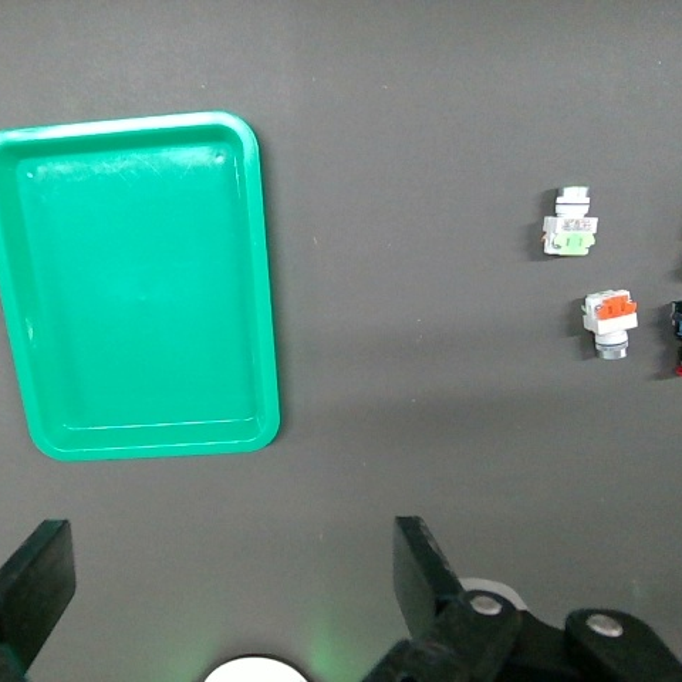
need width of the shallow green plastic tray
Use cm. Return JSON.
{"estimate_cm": 26.8}

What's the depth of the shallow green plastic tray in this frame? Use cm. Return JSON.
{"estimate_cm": 54.5}

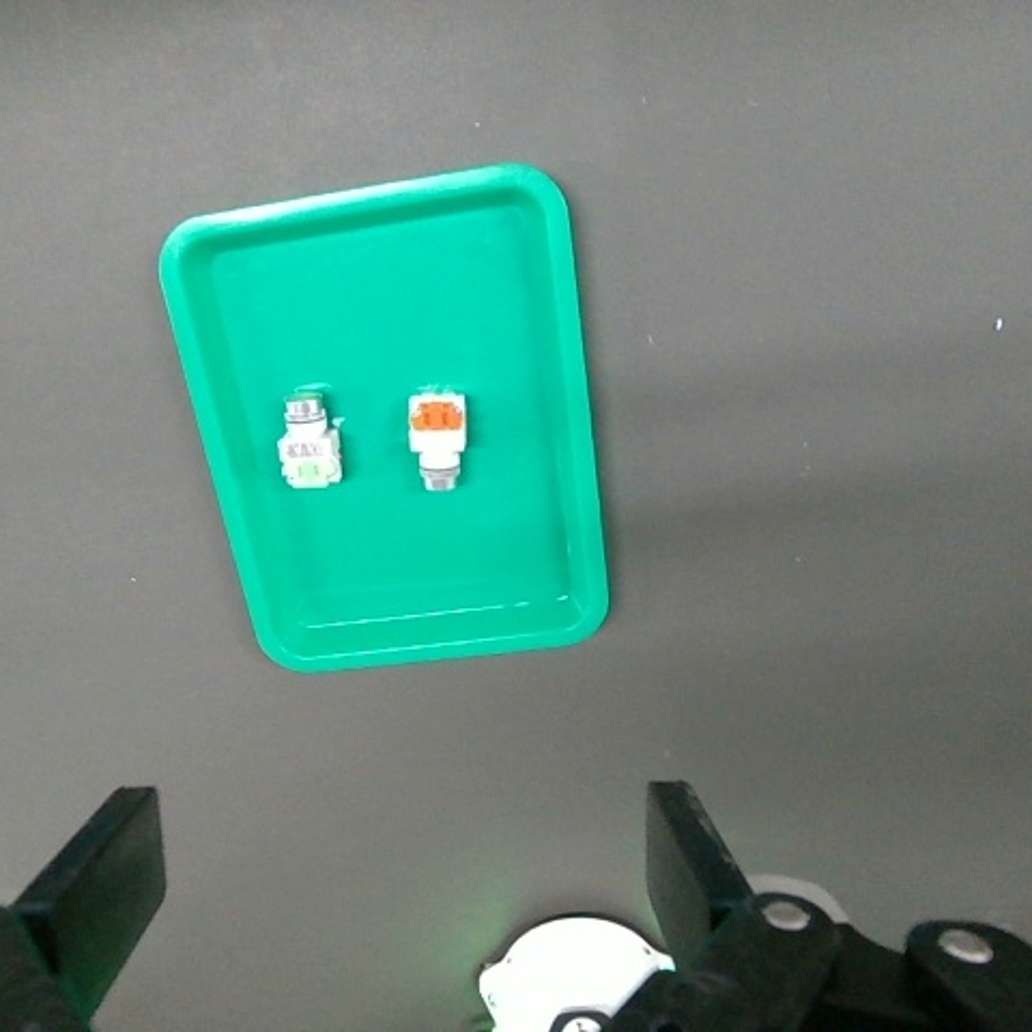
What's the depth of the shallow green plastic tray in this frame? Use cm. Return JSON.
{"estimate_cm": 56.3}

